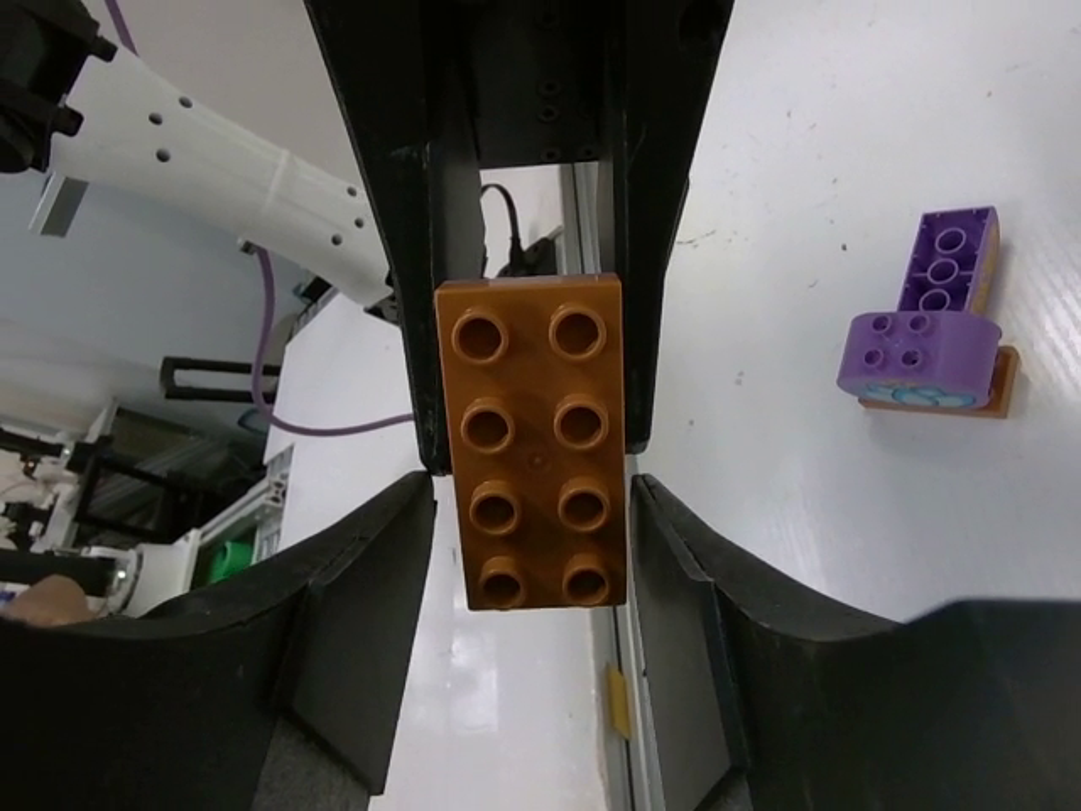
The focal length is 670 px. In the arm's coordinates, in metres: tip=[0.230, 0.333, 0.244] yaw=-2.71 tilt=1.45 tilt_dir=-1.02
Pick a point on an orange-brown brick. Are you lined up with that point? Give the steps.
Orange-brown brick: at (529, 440)
Spot straight below the gripper: (529, 485)
Offset right in the picture ~ 0.022 m
Offset up in the picture ~ -0.005 m (measured in the arm's xy plane; from this camera angle, the point appears above the landing spot)
Picture right, in the arm's axes = (cos(yaw), sin(yaw)) = (cos(-2.71), sin(-2.71)) = (-0.908, -0.418)
Picture up, in the arm's axes = (-sin(yaw), cos(yaw)) = (0.418, -0.908)
Move = offset right * picture right + offset up * picture up = 0.022 * (-0.908, -0.418) + (-0.005) * (0.418, -0.908) = (-0.022, -0.005) m
Goal = tip + move = (0.230, 0.333) + (-0.022, -0.005) = (0.208, 0.328) m
Length of the move = sqrt((-0.022)**2 + (-0.005)**2) = 0.023 m
Lined up (within 0.02 m)? 0.023 >= 0.02, so no
